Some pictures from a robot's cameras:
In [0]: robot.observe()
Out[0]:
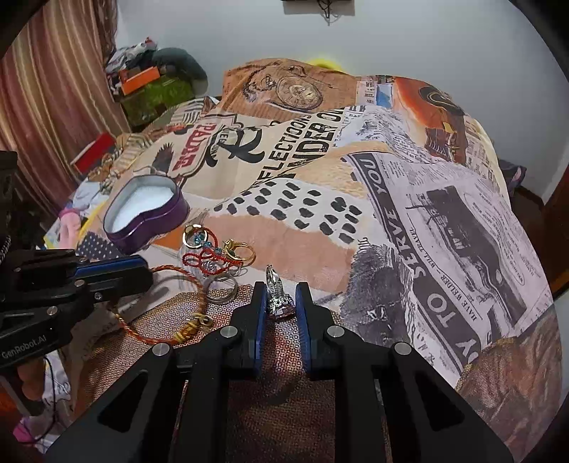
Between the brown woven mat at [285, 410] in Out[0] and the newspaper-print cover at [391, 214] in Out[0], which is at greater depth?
the newspaper-print cover

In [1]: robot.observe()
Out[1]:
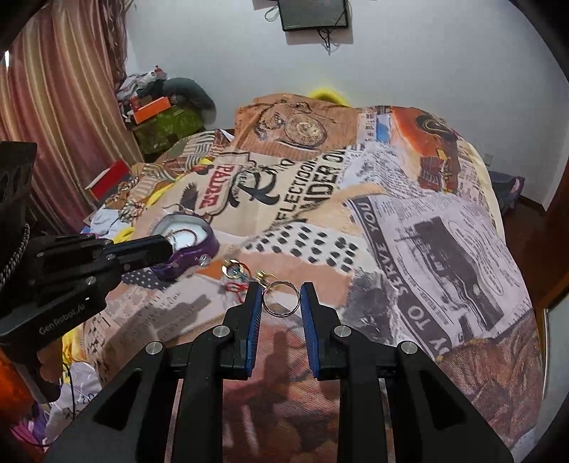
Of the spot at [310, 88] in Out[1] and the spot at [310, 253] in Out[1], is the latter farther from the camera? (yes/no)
no

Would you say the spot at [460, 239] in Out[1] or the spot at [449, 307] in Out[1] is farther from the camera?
the spot at [460, 239] in Out[1]

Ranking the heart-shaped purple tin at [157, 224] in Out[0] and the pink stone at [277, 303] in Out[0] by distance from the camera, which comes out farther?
the heart-shaped purple tin

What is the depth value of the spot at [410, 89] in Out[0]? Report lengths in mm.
approximately 469 mm

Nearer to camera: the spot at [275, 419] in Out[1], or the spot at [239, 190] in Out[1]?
the spot at [275, 419] in Out[1]

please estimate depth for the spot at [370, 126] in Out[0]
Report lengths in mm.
approximately 267 mm

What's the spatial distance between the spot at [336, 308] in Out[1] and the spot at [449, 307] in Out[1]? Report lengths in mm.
approximately 114 mm

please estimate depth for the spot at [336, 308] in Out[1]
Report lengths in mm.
approximately 172 mm

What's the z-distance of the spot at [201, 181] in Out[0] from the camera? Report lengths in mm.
approximately 272 mm

